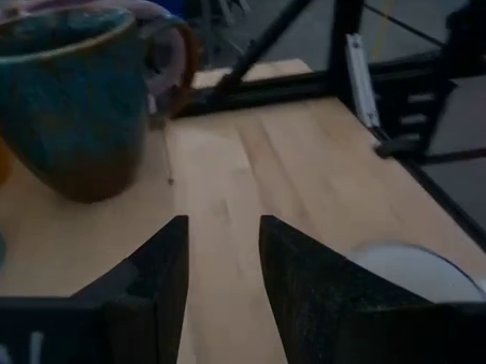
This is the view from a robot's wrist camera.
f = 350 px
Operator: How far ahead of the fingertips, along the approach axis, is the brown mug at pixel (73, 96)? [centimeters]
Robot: 9.5 cm from the fingertips.
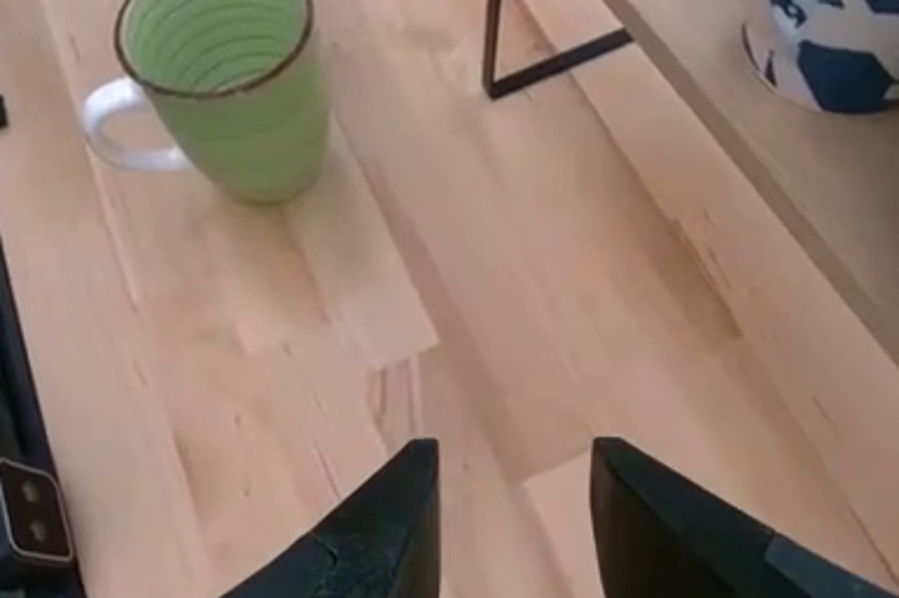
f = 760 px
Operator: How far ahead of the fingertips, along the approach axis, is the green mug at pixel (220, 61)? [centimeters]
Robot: 31.0 cm from the fingertips.
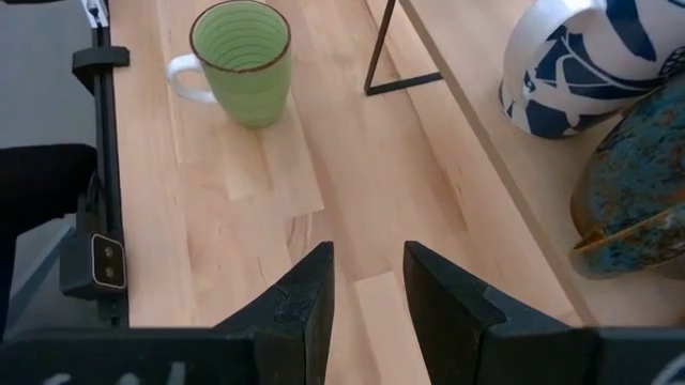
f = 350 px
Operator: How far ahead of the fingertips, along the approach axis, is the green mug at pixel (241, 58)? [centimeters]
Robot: 28.8 cm from the fingertips.
